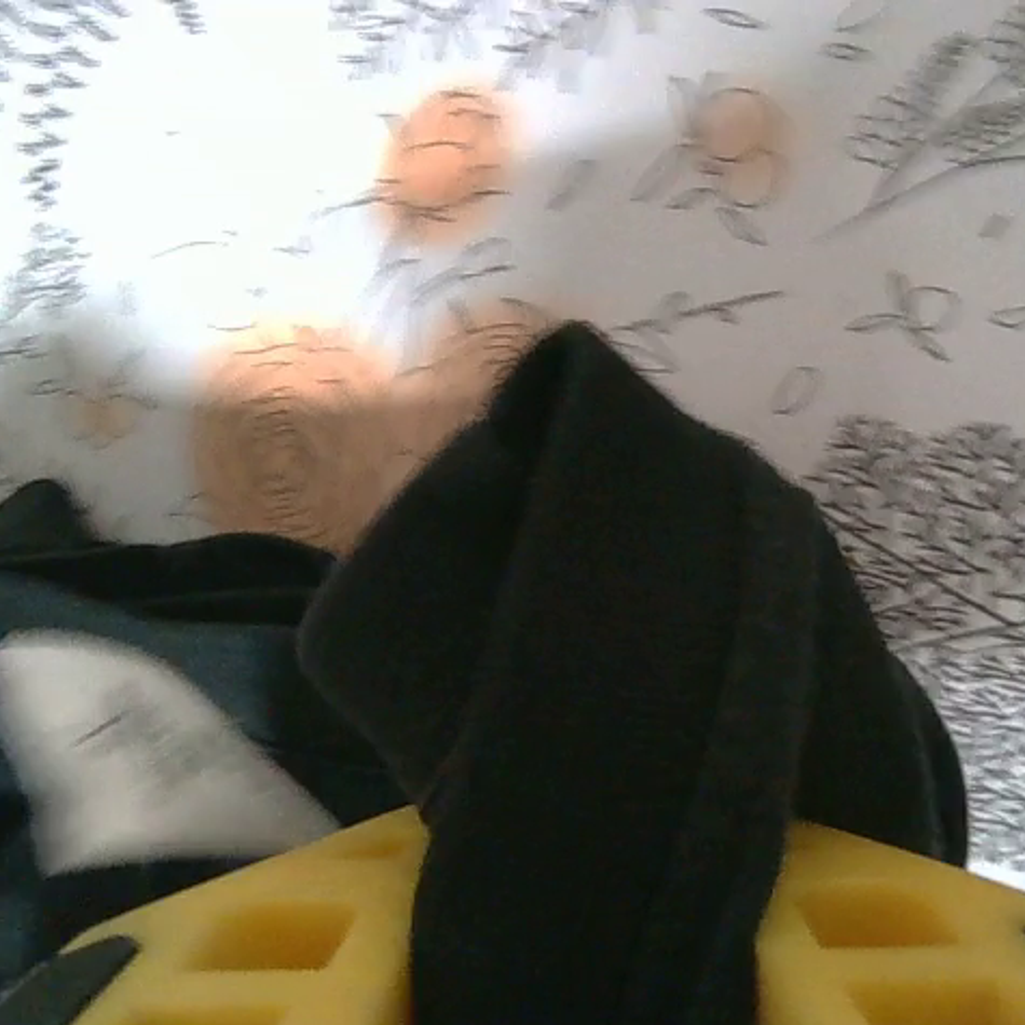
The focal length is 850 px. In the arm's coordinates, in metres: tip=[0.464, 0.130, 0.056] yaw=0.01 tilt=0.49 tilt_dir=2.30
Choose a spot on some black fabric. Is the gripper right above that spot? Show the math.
Black fabric: pixel (600, 641)
Going straight down, the gripper lands at: (578, 838)
Error right in the image ≈ 0.007 m
Error up in the image ≈ 0.026 m
Image right, in the arm's axes = (cos(yaw), sin(yaw)) = (cos(0.01), sin(0.01)) = (1.000, 0.010)
Image up, in the arm's axes = (-sin(yaw), cos(yaw)) = (-0.010, 1.000)
Move = error right × image right + error up × image up = 0.007 × (1.000, 0.010) + 0.026 × (-0.010, 1.000) = (0.007, 0.026) m
Target = tip + move = (0.464, 0.130) + (0.007, 0.026) = (0.471, 0.156) m
Distance to move = √(0.007² + 0.026²) = 0.027 m
Lined up (within 0.02 m)? 0.027 ≥ 0.02, so no
